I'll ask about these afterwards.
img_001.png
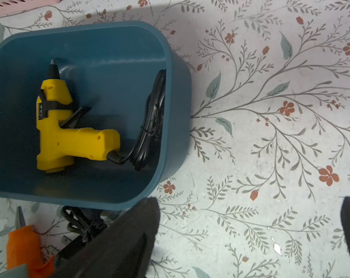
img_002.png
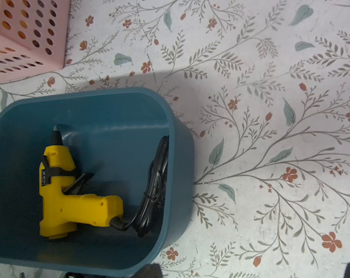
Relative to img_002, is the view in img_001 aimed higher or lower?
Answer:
lower
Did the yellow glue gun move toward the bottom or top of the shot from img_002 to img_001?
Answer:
top
